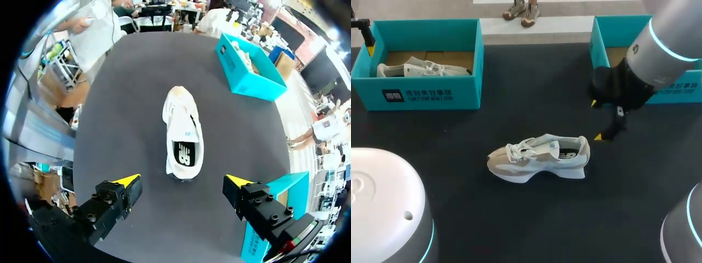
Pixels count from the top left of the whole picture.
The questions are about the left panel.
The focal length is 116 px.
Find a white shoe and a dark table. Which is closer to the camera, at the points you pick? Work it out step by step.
White shoe: pixel (184, 137), depth ~ 26.5 cm
Dark table: pixel (123, 109), depth ~ 36.3 cm
Depths: 26.5 < 36.3
Closer: white shoe
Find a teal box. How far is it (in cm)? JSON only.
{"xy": [249, 74], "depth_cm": 32.8}
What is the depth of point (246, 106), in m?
0.443
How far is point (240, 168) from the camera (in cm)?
35.6
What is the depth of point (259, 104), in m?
0.462
